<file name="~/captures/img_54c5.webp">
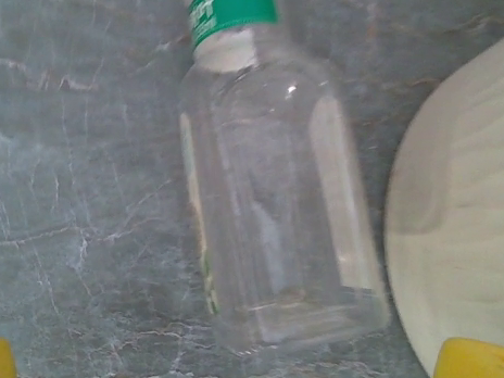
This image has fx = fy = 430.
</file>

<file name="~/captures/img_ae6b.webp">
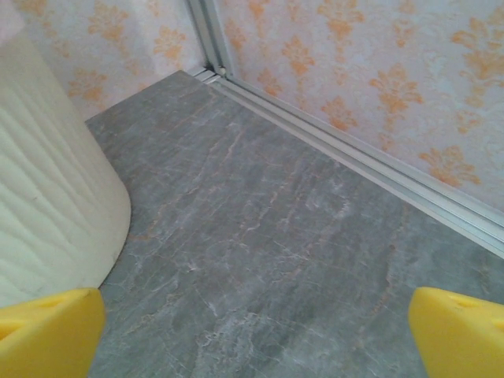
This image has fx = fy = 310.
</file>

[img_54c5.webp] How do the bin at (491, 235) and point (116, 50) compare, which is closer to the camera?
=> bin at (491, 235)
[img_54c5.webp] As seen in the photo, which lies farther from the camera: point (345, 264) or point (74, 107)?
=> point (74, 107)
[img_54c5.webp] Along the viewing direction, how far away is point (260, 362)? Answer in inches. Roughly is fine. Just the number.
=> 7
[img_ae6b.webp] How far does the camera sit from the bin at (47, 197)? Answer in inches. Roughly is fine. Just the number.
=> 8
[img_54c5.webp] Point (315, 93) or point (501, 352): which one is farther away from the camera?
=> point (315, 93)
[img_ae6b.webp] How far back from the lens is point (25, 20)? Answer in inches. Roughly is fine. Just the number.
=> 15
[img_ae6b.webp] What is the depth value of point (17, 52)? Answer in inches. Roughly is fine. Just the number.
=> 7
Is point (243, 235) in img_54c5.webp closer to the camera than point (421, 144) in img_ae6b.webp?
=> yes
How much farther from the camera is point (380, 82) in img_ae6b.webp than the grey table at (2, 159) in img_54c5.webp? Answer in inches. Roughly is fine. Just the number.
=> 5
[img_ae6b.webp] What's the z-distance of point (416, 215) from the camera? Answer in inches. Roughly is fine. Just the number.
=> 10
